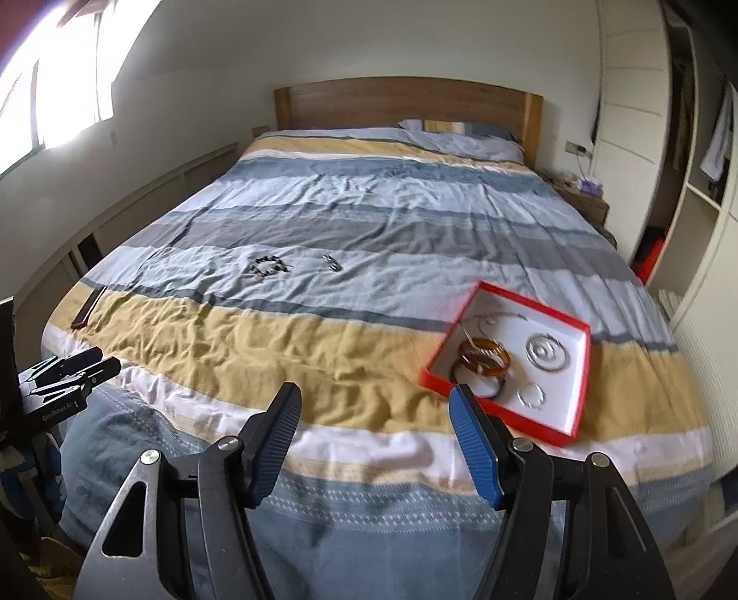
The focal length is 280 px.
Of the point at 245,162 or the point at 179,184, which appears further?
the point at 179,184

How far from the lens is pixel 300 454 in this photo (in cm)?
27.4

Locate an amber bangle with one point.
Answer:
(484, 357)

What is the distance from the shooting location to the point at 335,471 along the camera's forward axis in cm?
25.7

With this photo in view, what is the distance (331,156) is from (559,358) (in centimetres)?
136.7

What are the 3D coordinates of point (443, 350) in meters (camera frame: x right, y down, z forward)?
(0.088, 0.046, 0.361)

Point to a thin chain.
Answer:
(508, 314)

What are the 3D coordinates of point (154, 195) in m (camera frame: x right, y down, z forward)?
(-1.348, -0.731, 1.232)

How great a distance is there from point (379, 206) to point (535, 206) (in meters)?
0.53

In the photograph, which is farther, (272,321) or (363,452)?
(272,321)

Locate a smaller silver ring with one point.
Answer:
(530, 396)

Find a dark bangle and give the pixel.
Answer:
[496,390]

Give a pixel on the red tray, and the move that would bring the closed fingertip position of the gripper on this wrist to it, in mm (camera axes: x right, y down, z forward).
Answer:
(582, 383), offset (271, 54, 165)

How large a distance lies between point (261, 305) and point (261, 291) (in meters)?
0.04

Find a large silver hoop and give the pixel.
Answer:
(546,353)

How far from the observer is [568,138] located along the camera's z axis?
4.449ft

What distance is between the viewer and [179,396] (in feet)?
1.02

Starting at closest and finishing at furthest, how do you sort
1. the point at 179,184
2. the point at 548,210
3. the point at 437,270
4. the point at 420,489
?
the point at 420,489 → the point at 437,270 → the point at 548,210 → the point at 179,184

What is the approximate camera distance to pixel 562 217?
0.74 m

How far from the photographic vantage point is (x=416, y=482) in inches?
9.25

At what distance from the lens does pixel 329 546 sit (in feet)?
0.65

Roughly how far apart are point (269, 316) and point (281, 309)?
0.078 feet

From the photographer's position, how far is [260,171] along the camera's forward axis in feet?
3.83
